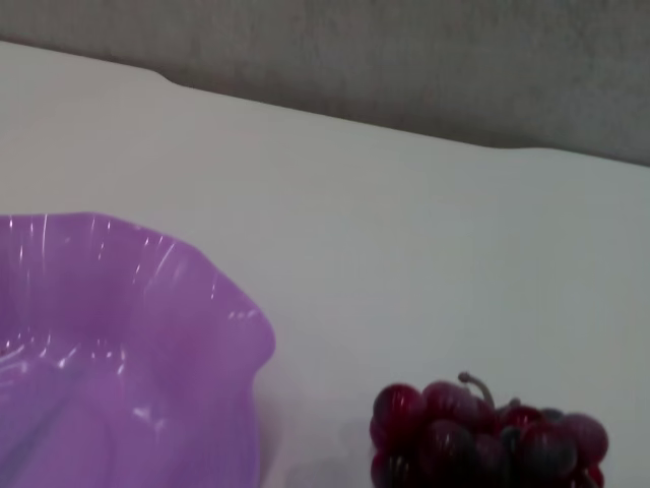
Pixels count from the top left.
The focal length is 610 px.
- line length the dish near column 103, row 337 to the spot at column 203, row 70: 42.5 cm
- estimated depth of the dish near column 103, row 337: 29.8 cm
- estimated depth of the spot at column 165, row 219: 41.8 cm
